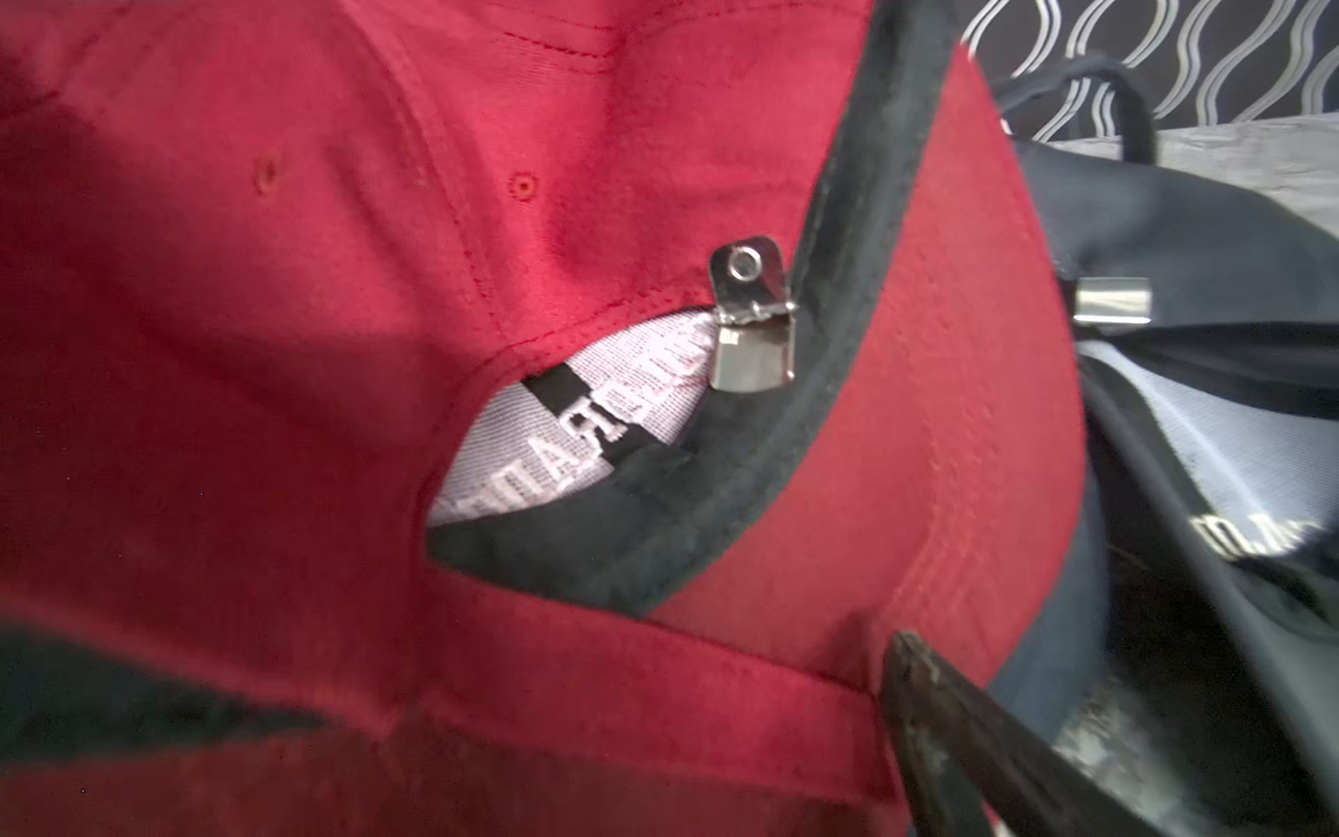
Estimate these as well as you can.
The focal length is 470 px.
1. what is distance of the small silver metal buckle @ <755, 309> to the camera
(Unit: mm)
Around 97 millimeters.
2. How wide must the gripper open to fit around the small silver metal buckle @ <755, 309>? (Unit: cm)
Around 1.6 centimeters.
